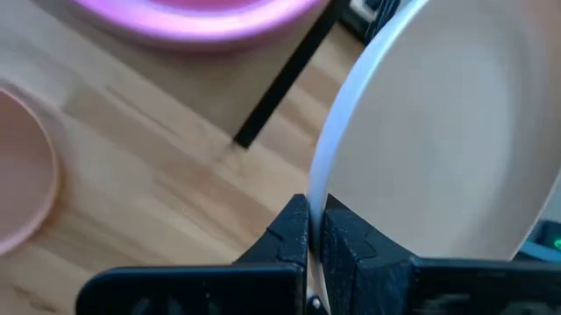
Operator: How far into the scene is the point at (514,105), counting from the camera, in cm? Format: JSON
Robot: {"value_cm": 16.4}
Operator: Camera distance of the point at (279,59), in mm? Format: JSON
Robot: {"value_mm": 351}
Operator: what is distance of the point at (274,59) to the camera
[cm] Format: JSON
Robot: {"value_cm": 35.0}
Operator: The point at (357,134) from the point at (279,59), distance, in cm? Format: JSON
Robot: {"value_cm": 26.3}
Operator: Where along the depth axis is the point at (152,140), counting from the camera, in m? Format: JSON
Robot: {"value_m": 0.322}
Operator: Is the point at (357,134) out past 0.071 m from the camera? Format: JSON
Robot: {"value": true}
